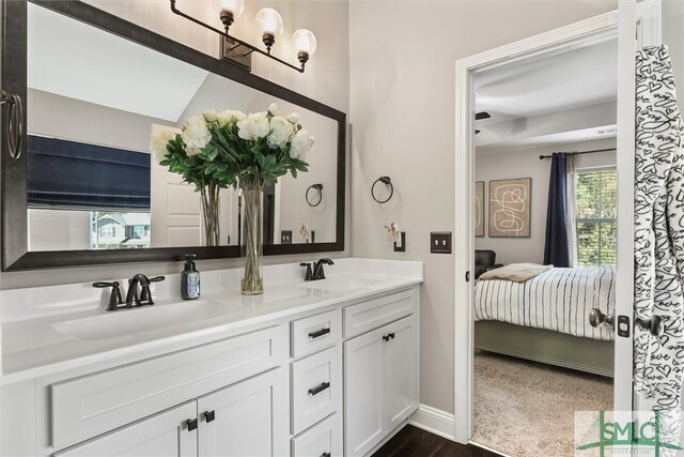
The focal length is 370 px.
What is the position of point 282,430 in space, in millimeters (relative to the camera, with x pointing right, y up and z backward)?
(-217, -739, -1338)

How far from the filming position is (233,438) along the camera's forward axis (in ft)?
3.85

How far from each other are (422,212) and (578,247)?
178 inches

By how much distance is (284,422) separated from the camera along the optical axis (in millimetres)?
1346

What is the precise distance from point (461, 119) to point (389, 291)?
3.33 ft

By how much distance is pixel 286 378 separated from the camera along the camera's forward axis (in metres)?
1.35

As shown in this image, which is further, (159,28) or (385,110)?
(385,110)

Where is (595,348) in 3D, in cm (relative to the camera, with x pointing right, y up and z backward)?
(199, -94, -287)

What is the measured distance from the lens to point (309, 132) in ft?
7.31

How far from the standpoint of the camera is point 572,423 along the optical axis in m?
2.22

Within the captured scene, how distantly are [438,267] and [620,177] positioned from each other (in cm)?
112

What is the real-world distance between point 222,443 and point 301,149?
1124 millimetres

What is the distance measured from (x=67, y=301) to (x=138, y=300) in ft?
0.70

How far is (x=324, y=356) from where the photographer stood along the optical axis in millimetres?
1520

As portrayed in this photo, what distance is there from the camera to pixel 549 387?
2.70 meters

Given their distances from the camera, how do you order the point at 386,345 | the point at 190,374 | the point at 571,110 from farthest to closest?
1. the point at 571,110
2. the point at 386,345
3. the point at 190,374

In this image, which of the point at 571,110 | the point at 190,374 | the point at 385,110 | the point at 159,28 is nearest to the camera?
the point at 190,374

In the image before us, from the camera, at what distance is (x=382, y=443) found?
1.91 m

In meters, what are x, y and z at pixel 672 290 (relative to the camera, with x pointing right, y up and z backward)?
(1.11, -0.21, -1.23)

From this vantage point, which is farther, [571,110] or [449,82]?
[571,110]

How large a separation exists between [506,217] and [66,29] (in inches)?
239

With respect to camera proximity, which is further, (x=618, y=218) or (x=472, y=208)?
(x=472, y=208)

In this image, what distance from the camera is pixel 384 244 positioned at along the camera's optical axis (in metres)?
2.36
